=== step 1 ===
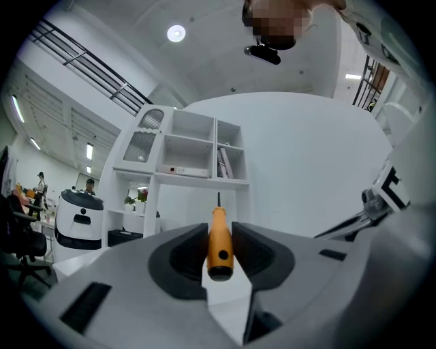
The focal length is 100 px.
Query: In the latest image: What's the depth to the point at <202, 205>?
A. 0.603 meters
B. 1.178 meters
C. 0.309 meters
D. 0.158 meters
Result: B. 1.178 meters
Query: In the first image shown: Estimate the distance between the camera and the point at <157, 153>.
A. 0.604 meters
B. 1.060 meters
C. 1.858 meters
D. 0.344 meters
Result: A. 0.604 meters
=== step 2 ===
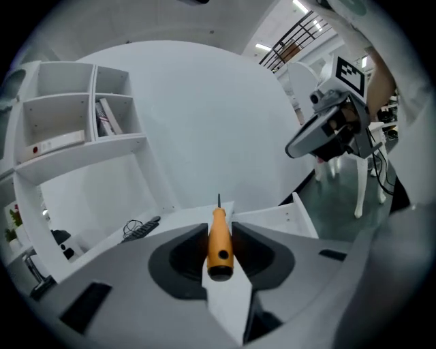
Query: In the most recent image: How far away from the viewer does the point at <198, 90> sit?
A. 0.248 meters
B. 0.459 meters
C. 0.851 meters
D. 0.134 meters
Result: C. 0.851 meters
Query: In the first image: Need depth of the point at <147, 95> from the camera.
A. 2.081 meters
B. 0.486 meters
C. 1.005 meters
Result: A. 2.081 meters
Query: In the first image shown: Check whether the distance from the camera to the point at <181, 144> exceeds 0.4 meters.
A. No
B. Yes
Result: B. Yes
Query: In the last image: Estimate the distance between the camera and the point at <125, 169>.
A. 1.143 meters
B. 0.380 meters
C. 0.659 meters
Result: C. 0.659 meters
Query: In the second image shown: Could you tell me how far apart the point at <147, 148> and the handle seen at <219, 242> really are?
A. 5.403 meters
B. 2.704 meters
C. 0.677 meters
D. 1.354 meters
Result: C. 0.677 meters
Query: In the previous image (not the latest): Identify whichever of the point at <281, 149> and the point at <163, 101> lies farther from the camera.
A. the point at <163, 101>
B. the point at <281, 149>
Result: A. the point at <163, 101>
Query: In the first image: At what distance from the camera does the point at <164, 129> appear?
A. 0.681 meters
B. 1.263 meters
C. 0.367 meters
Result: A. 0.681 meters
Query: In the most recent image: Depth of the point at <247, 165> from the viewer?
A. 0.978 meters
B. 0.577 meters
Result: A. 0.978 meters
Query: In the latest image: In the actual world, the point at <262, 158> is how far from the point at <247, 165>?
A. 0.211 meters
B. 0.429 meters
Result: A. 0.211 meters
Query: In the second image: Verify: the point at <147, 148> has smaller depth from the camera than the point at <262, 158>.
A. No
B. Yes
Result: B. Yes
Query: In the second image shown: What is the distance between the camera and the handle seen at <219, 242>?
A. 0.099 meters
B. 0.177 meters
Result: A. 0.099 meters
